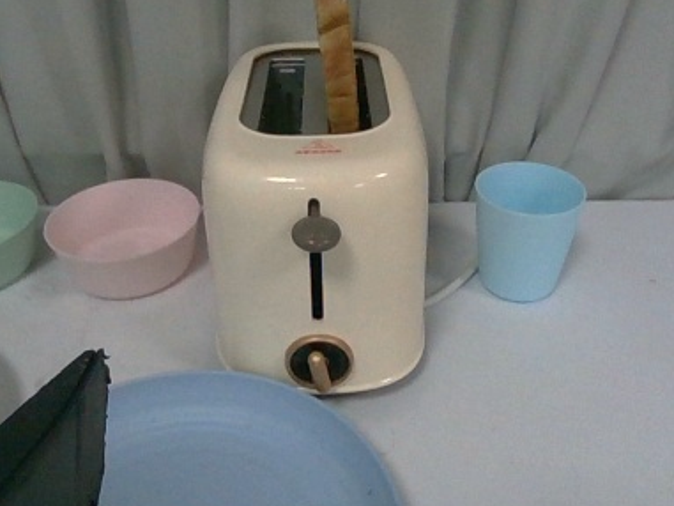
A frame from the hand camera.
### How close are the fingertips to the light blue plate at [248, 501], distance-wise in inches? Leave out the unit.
12.0

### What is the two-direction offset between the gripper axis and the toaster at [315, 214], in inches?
0.2 left / 4.6 down

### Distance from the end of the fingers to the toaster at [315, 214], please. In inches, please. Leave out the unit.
10.2

